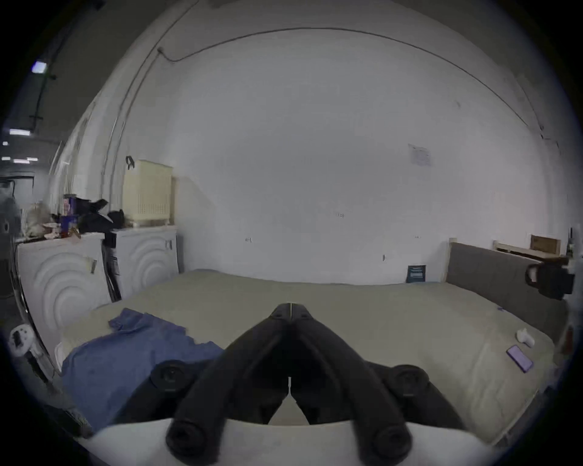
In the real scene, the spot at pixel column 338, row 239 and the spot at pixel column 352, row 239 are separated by 10cm, point to point.
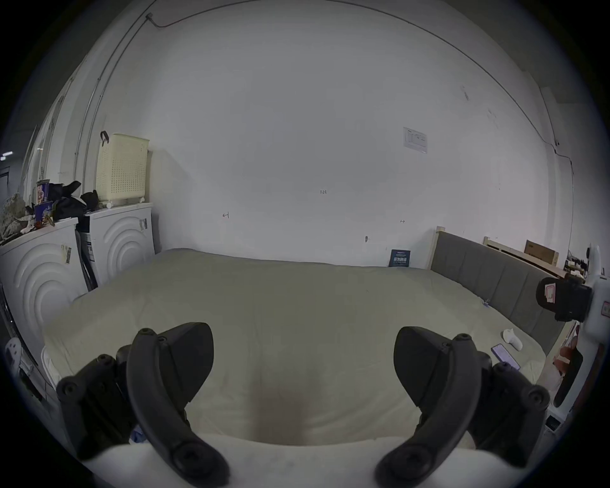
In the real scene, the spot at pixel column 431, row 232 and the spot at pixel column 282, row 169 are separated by 122cm, point to point.
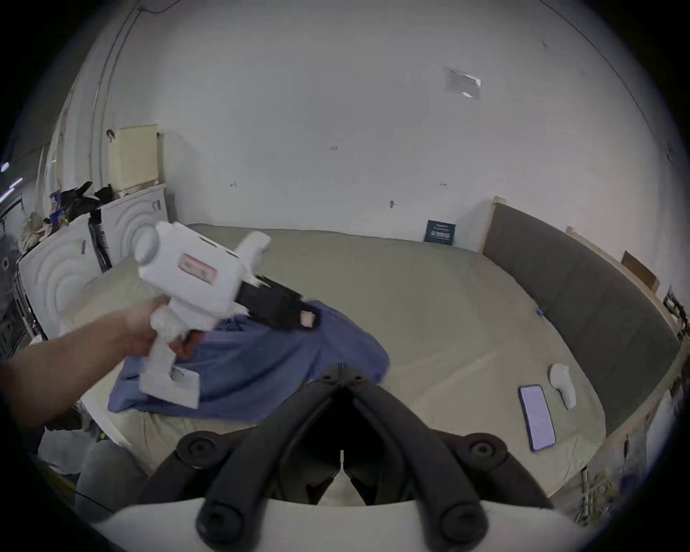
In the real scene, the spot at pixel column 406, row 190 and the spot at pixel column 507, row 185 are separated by 64cm, point to point.
